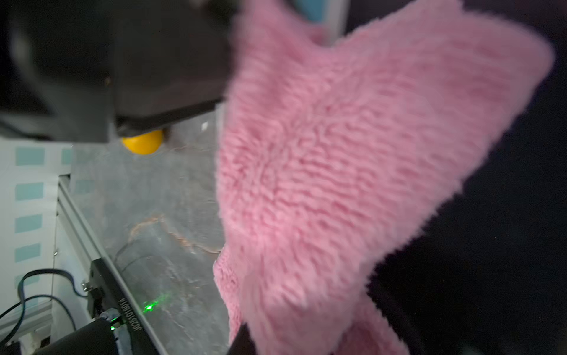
Comparing how far the spot at [79, 217] and the spot at [493, 319] are from the camera, the nearer is the spot at [493, 319].
Going straight from the spot at [196, 284] to the spot at [493, 319] covers 192 millimeters.
Comparing how far the spot at [500, 146] and the spot at [196, 284] are from the camera, the farther is the spot at [196, 284].
Of the pair the spot at [160, 272] and the spot at [99, 297], the one farther out is the spot at [99, 297].
A string stretched from the spot at [160, 272] to the spot at [79, 217] would measure 218 millimeters.
